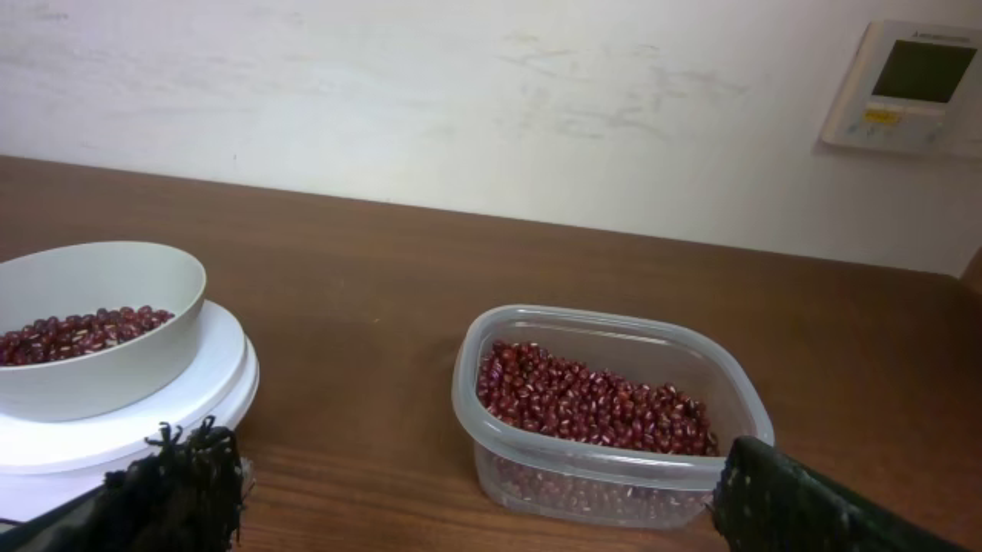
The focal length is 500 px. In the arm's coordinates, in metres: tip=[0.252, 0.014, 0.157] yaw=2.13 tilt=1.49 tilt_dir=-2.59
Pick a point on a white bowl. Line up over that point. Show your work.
White bowl: at (63, 282)
Going straight down, the gripper lands: below the image
Gap right in the image: about -0.251 m
Gap up in the image: about 0.193 m
Image right, in the arm's axes = (cos(yaw), sin(yaw)) = (cos(2.13), sin(2.13)) = (-0.531, 0.848)
Image up, in the arm's axes = (-sin(yaw), cos(yaw)) = (-0.848, -0.531)
Move = gap right * image right + gap up * image up = -0.251 * (-0.531, 0.848) + 0.193 * (-0.848, -0.531) = (-0.030, -0.315) m
Target = tip + move = (0.252, 0.014) + (-0.030, -0.315) = (0.222, -0.301) m
Distance to move = sqrt((-0.030)^2 + (-0.315)^2) = 0.316 m
Already lined up (within 0.02 m)? 0.316 >= 0.02, so no
